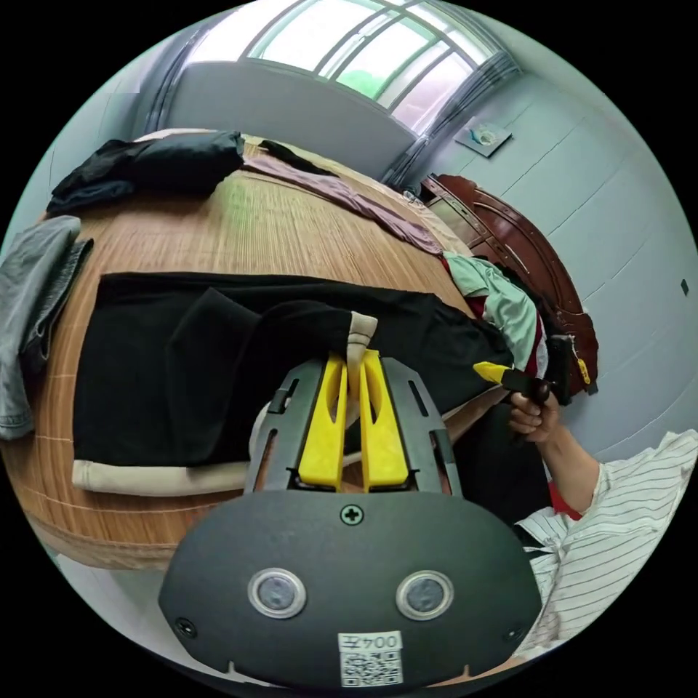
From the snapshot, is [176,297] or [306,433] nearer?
[306,433]

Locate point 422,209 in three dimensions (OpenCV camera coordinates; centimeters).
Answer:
(69.8, -145.7, 166.1)

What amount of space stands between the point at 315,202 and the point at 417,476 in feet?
2.53

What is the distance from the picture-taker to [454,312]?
63.7cm

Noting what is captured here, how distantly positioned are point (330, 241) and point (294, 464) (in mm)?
538

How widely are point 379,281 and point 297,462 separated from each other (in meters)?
0.51

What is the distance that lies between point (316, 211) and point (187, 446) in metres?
0.66

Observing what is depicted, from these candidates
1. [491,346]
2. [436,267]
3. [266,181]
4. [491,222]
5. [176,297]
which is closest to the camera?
[176,297]

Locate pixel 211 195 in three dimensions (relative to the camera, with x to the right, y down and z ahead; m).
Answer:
(-0.353, -0.402, 0.345)

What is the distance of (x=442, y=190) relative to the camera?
5.455ft

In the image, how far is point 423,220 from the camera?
147.5 centimetres

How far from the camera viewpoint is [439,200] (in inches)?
66.89

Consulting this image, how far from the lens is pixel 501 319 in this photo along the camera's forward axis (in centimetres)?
74.0

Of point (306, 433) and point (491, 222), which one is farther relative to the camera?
point (491, 222)

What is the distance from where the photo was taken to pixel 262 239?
36.0cm

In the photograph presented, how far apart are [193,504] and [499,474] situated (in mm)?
602

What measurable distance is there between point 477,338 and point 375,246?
47.9cm

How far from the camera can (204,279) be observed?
24.4cm

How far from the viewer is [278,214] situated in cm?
43.3

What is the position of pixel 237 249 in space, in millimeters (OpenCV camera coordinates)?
(-212, -197, 317)

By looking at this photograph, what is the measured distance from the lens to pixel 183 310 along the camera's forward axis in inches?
8.26

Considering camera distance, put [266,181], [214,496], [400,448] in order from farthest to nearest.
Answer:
[266,181], [214,496], [400,448]

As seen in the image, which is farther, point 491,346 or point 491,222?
point 491,222
